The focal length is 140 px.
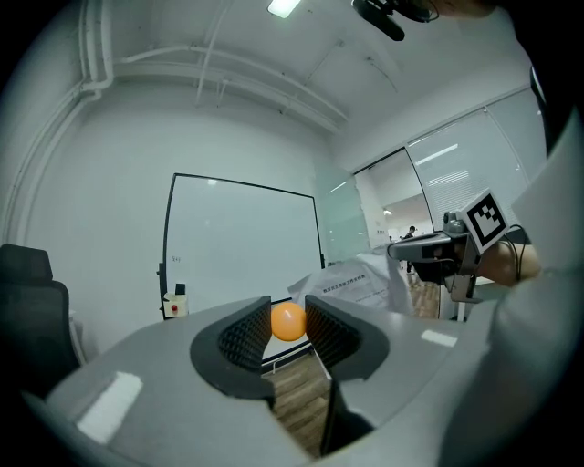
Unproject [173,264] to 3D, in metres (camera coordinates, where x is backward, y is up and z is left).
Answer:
(-0.634, -0.193, 0.669)

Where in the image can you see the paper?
(350, 285)

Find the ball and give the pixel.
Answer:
(287, 322)

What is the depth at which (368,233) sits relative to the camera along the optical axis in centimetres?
194.9

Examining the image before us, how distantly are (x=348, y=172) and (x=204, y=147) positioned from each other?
203.4cm

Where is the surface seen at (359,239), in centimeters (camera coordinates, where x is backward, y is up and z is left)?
(-181.7, -11.6, -95.2)

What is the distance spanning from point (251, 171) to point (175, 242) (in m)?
1.077

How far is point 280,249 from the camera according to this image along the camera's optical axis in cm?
105.0

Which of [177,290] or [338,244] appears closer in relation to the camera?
[177,290]

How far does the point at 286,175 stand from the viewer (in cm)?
170.8

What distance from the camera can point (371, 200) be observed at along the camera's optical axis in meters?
2.299

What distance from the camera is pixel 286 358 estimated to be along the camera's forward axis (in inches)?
41.97

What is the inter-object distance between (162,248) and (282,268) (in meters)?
0.805

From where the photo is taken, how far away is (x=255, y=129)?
158.4cm

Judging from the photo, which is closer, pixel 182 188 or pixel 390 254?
pixel 390 254

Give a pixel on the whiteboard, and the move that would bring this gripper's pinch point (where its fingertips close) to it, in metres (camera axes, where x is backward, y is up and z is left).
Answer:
[242, 246], offset (-0.780, -0.051, 0.337)

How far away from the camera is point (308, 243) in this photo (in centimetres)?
122.3

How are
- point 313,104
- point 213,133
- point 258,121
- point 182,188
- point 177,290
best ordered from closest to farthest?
point 177,290
point 182,188
point 213,133
point 258,121
point 313,104

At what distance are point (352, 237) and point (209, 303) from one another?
1.708m

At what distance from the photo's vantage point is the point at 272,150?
166.9 centimetres
